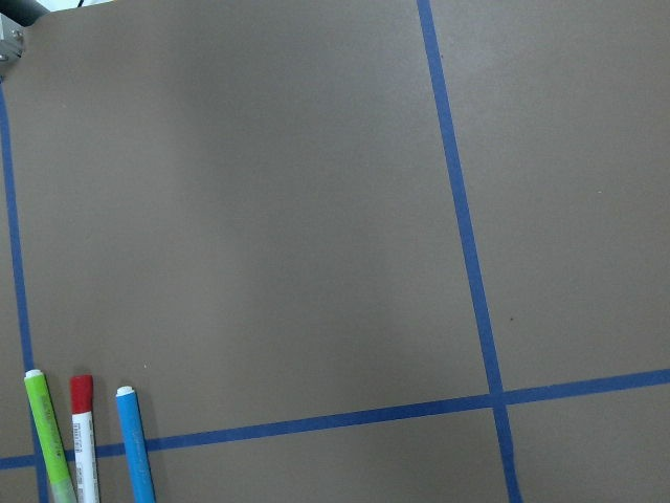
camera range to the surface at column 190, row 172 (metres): 0.419
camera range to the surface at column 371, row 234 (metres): 0.388
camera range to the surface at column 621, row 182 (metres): 0.360
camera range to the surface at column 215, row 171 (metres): 0.415
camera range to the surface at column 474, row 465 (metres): 0.361
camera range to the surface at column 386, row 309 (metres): 0.382
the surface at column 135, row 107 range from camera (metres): 0.433
